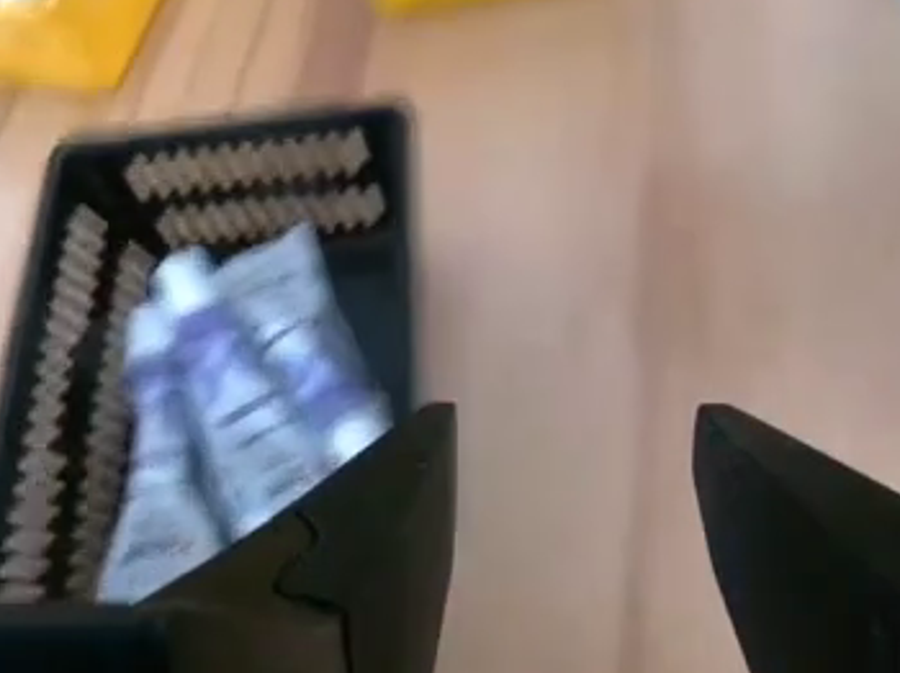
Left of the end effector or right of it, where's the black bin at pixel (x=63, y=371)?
left

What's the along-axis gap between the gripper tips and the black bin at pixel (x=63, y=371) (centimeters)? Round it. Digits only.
12

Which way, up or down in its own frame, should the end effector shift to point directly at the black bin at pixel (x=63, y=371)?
down

